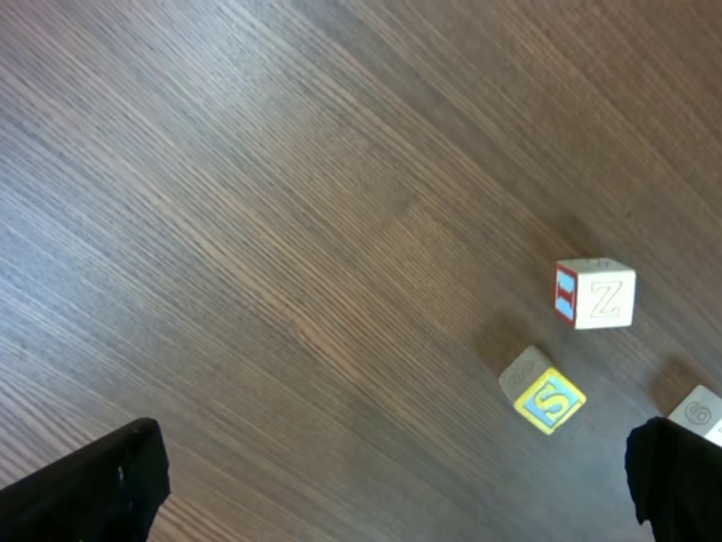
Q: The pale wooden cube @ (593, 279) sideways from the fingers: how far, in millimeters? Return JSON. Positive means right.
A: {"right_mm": 93}
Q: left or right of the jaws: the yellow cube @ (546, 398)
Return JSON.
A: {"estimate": "right"}
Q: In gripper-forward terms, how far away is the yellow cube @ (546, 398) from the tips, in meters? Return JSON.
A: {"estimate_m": 0.129}
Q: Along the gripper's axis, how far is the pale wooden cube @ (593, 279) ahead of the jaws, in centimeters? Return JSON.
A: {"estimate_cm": 14.5}
